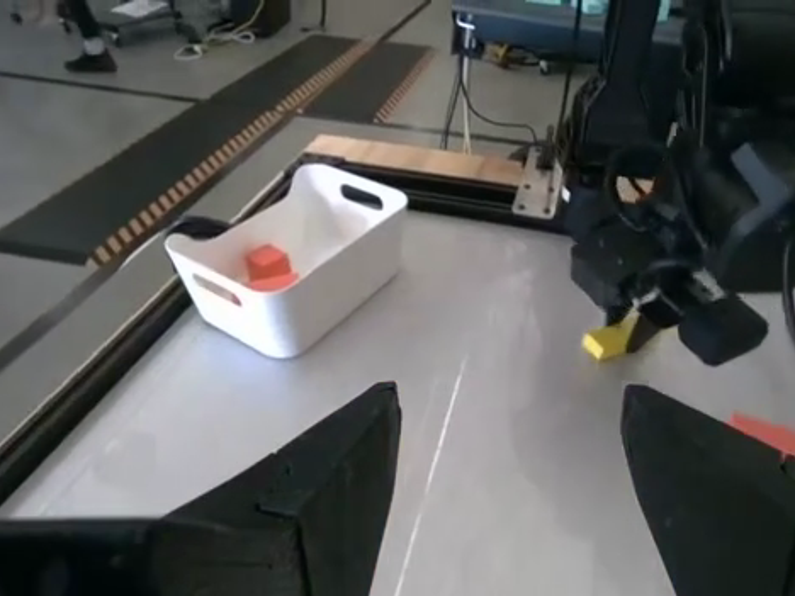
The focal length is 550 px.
Operator: Looking at the image, is the block at (x=612, y=340) situated on the gripper's left or right?
Robot: Right
Operator: Compute the depth of the block at (x=612, y=340) in camera coordinates. [cm] Round it.
Robot: 49 cm
